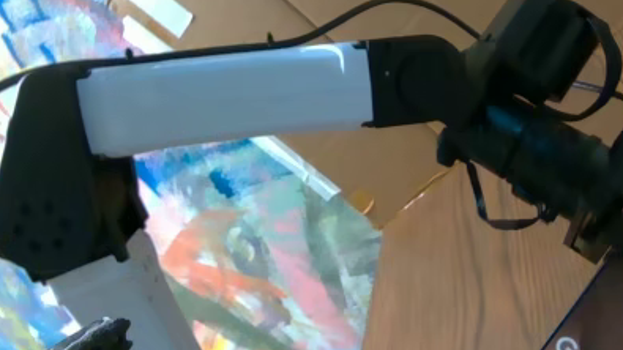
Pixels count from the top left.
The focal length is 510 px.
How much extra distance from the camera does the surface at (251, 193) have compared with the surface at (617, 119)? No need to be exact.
47cm.
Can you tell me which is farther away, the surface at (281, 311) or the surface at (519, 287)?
The surface at (281, 311).
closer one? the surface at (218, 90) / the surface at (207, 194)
The surface at (218, 90).
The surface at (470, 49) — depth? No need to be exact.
37cm.
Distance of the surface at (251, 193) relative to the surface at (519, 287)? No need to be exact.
61cm.
